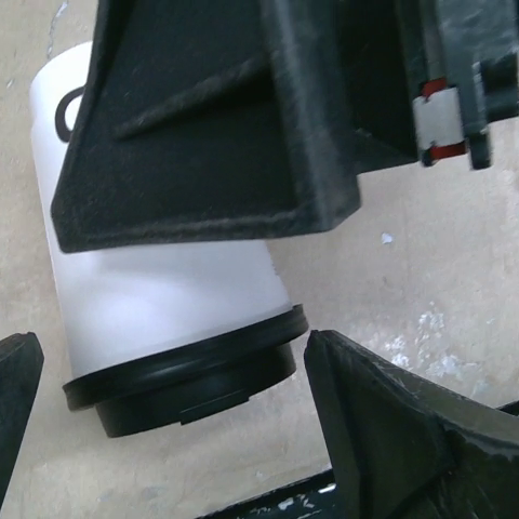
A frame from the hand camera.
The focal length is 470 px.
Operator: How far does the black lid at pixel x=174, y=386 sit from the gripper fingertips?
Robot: From the fingertips, the distance to the black lid at pixel x=174, y=386 comes to 3.5 cm.
